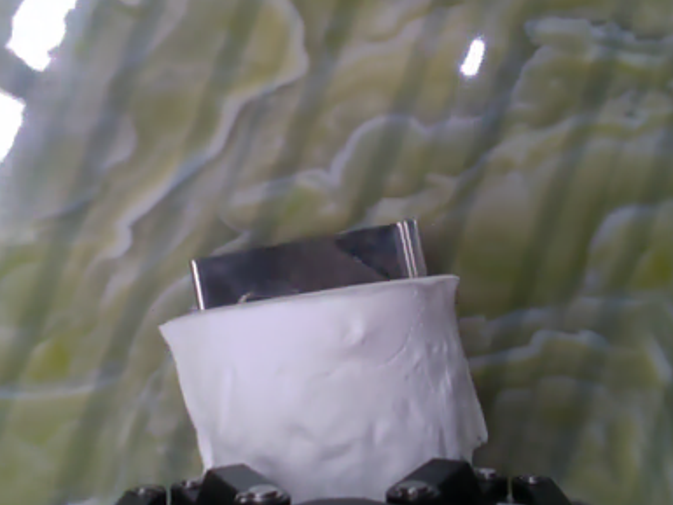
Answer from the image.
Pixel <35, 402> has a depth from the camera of 34.7 centimeters.
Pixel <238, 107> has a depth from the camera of 35.3 centimeters.
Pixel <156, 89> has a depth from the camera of 35.2 centimeters.
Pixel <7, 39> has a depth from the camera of 35.1 centimeters.
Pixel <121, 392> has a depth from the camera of 34.8 centimeters.
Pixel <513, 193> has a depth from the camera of 35.5 centimeters.
